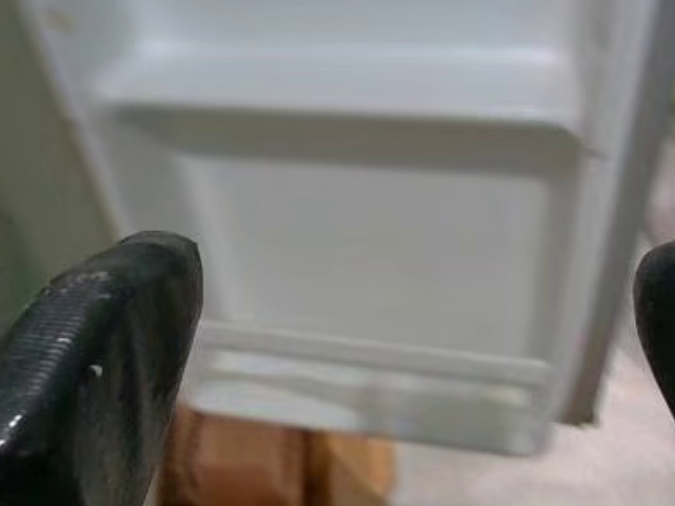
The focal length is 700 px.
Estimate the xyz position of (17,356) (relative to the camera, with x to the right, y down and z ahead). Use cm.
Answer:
(-3.0, 1.0, 6.7)

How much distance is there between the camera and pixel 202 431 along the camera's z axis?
2.471 feet

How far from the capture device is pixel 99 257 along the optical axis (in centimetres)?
8.5

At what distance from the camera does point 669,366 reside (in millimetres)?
94

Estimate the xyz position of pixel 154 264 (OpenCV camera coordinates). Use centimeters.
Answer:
(-2.2, 0.1, 8.8)

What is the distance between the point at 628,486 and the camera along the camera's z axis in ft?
2.853

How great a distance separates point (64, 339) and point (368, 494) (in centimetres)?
84.6

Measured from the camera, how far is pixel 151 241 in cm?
9.7

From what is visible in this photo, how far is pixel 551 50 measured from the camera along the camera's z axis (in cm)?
39.8

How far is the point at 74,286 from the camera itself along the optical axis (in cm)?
7.5

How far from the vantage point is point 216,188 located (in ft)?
1.741

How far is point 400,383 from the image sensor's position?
605 millimetres

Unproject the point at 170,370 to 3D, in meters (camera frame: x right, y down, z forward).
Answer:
(-0.022, 0.015, 0.095)
